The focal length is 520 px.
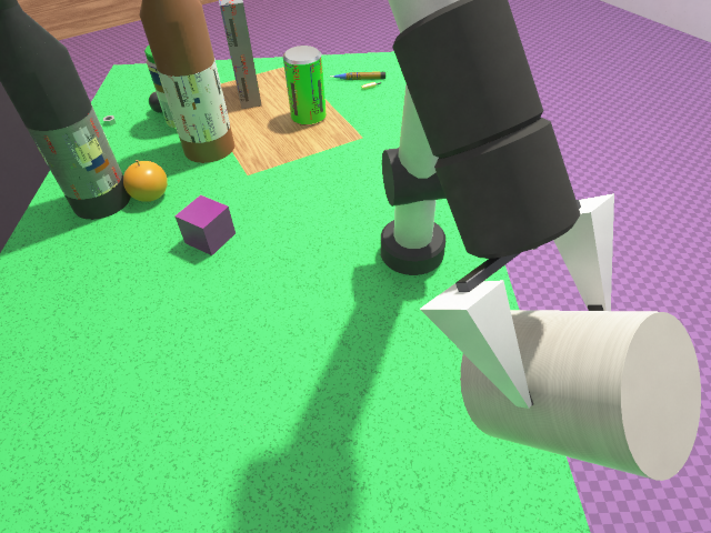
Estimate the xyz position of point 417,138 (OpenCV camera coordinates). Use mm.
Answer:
(64, -133, 541)

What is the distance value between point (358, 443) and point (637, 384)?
329mm

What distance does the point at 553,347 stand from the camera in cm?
29.9

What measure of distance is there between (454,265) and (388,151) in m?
0.194

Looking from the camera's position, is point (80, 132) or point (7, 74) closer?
point (7, 74)

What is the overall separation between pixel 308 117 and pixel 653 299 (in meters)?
1.481

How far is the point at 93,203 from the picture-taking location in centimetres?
77.3

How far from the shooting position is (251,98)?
0.988 metres

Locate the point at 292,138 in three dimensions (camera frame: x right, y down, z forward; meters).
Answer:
(-0.112, -0.228, 0.927)

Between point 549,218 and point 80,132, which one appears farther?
point 80,132

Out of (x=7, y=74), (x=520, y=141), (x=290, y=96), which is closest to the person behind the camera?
(x=520, y=141)

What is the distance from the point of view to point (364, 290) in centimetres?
68.0

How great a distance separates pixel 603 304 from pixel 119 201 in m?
0.706

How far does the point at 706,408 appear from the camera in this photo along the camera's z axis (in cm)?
153.6

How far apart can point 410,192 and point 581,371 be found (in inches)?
13.92

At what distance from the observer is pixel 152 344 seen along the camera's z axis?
0.632 metres

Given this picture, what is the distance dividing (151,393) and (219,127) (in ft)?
1.500

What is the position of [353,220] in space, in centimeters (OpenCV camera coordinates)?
(-0.2, -6.8, 77.3)

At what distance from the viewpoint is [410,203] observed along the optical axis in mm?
626

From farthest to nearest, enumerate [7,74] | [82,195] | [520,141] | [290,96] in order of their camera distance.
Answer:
[290,96], [82,195], [7,74], [520,141]

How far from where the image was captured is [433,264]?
0.687 m

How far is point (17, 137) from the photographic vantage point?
1093 millimetres

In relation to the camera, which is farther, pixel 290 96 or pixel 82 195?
pixel 290 96
